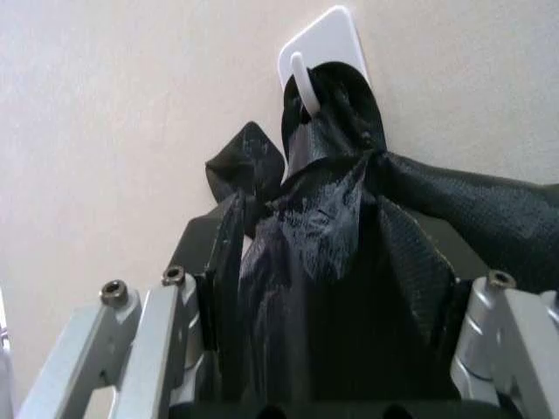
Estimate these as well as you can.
Point x=325, y=149 lies at a distance from the white hook seen at x=319, y=52 of about 7.1 cm.
The real-world distance between point x=47, y=166 and point x=537, y=170 is approximately 45.9 cm.
The z-distance from the camera to the white hook seen at x=319, y=52 is 17.0 cm.
The camera sees point x=170, y=133 at a depth of 24.0 cm.
distance from point x=173, y=112 to point x=44, y=320 is roughly 31.6 cm
